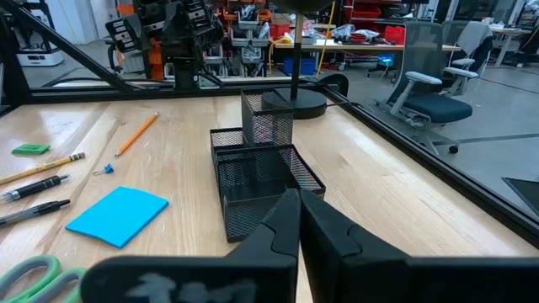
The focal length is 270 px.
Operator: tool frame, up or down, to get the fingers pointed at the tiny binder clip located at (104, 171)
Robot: down
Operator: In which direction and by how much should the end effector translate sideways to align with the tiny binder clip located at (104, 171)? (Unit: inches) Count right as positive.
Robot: -9.8
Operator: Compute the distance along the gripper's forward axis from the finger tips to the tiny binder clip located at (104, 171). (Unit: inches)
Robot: 10.0
